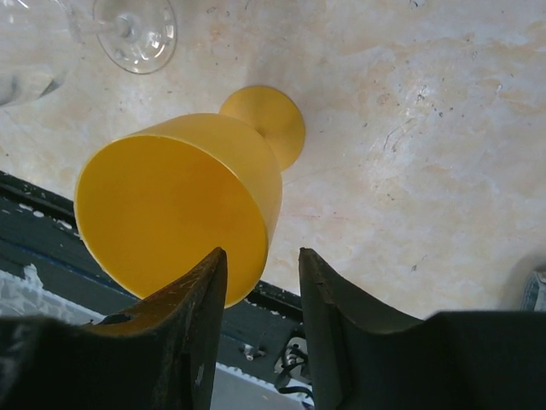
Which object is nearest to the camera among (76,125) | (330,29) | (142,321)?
(142,321)

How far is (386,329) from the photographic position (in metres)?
0.062

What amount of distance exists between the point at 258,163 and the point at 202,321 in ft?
0.238

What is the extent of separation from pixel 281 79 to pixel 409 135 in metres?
0.108

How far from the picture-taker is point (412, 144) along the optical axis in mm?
260

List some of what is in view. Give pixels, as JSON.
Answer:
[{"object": "orange plastic wine glass", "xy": [171, 201]}]

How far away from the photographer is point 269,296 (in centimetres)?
36.4

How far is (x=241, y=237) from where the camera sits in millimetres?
184

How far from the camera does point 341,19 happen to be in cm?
23.0

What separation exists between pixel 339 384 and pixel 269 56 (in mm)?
236

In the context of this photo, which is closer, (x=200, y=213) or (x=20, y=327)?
(x=20, y=327)

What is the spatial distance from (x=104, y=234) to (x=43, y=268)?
32.5 centimetres

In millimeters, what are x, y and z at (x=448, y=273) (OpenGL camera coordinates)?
(163, -61, -307)

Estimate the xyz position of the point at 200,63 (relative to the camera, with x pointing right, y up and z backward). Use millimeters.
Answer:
(-57, 113, -261)

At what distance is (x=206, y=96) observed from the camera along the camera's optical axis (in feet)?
0.895

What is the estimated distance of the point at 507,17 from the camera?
0.212 meters

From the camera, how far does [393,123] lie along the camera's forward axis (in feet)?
0.838

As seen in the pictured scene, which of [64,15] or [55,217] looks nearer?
[64,15]
